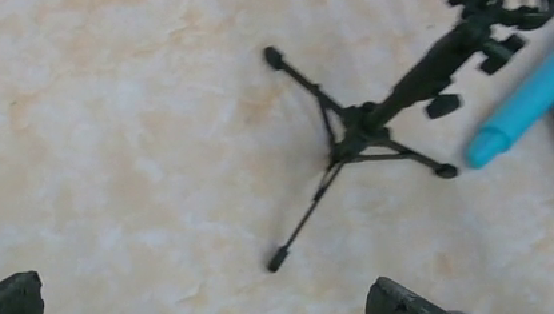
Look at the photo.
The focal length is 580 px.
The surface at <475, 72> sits 0.600 metres from the camera.
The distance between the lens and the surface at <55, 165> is 0.429 metres.
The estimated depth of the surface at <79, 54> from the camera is 0.472 metres.
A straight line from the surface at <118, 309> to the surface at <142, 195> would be 0.091 metres long.
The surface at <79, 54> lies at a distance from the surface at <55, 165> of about 0.101 metres.
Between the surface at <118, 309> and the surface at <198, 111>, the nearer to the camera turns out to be the surface at <118, 309>.
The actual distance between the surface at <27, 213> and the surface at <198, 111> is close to 0.163 metres.
